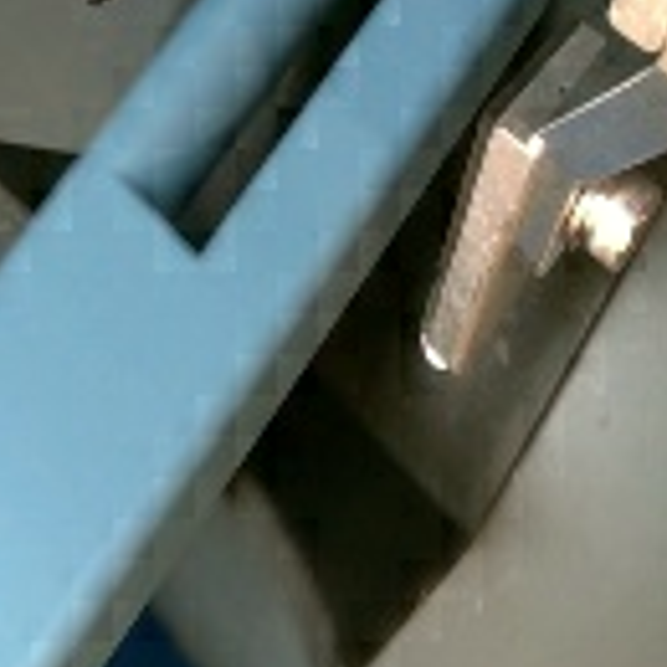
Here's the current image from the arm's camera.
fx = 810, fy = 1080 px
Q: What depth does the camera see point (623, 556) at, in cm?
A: 17.6
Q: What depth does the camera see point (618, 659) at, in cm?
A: 17.7
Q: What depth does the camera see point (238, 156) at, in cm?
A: 20.0
